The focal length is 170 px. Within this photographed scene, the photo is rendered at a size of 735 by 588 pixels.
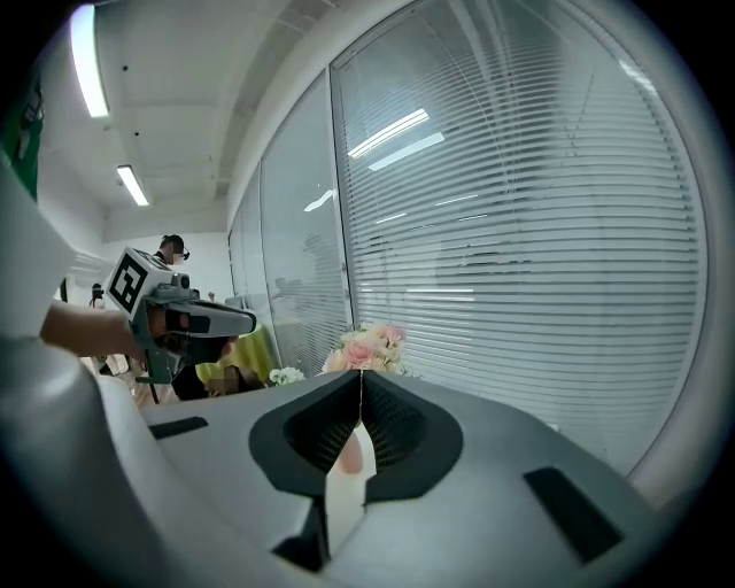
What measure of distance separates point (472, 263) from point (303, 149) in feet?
3.342

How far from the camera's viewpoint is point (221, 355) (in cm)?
19.1

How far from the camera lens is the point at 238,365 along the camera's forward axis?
129.0 centimetres

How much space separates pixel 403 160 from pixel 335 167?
0.995ft

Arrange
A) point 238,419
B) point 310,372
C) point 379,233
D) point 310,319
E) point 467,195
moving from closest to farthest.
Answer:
point 238,419 → point 467,195 → point 379,233 → point 310,319 → point 310,372

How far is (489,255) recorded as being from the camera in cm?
34.9

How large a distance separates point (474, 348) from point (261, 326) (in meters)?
1.956

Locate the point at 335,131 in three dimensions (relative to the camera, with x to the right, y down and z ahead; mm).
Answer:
(-131, -693, 599)

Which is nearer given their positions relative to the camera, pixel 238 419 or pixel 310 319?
pixel 238 419

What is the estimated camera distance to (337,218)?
2.110 ft

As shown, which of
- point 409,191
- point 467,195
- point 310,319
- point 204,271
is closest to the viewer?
point 467,195

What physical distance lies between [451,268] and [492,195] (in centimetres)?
20.1

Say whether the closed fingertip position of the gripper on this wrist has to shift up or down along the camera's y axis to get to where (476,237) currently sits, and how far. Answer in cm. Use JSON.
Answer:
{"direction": "up", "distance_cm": 17.8}

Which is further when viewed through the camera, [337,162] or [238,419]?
[337,162]

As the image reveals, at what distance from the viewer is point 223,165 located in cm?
225.6

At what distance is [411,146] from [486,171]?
236mm

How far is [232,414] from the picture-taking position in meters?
0.047

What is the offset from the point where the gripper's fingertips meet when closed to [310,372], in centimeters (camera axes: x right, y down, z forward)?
(-36.8, 51.1, 97.6)

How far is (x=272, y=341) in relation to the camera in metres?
1.575

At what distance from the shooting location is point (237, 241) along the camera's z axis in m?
2.476

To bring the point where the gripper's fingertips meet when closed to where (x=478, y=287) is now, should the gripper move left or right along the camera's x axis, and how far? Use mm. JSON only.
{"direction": "right", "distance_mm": 278}

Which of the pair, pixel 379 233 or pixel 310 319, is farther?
pixel 310 319

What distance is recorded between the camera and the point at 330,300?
779 millimetres

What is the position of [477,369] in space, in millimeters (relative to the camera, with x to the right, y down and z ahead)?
(293, 210, 389)

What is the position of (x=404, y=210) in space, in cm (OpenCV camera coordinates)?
(11.4, -23.3, 47.9)

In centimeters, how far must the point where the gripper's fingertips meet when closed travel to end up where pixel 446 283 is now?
39.6

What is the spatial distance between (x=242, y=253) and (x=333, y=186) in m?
2.197
